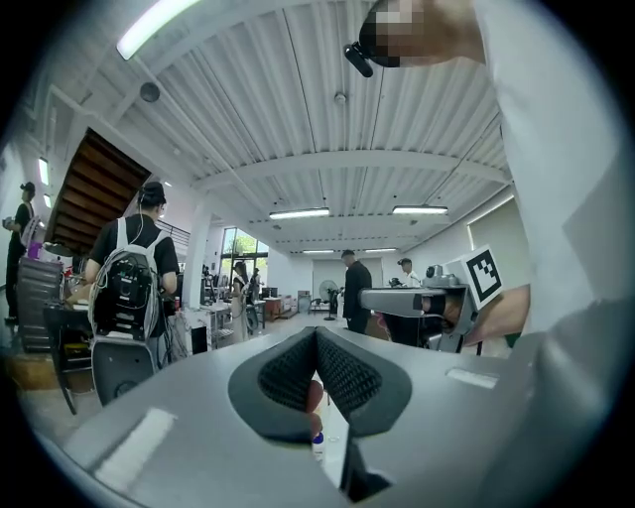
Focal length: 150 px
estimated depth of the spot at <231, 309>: 91.8 in
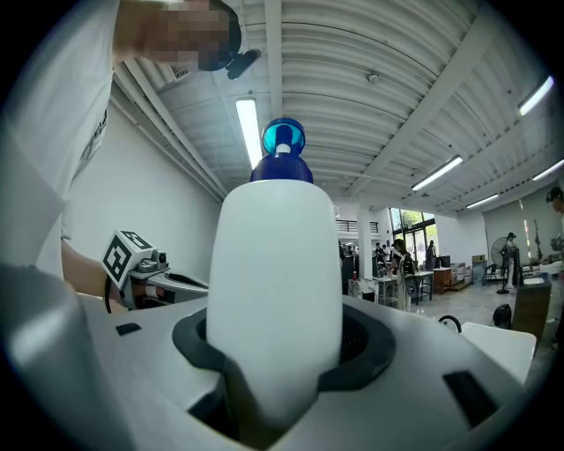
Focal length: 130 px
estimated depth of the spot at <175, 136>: 48.4 in
